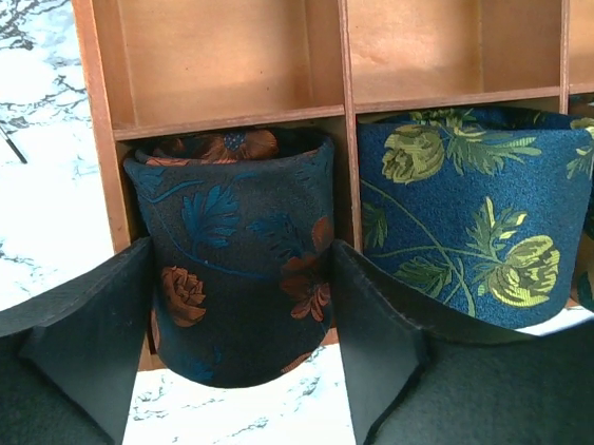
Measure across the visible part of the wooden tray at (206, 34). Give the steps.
True size ≈ 17.3 cm
Edges: (89, 94), (568, 94)
Size in the image = 568 - 89 = 479 px
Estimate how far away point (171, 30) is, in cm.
17.7
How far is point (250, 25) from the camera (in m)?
0.181
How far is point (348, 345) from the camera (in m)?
0.115
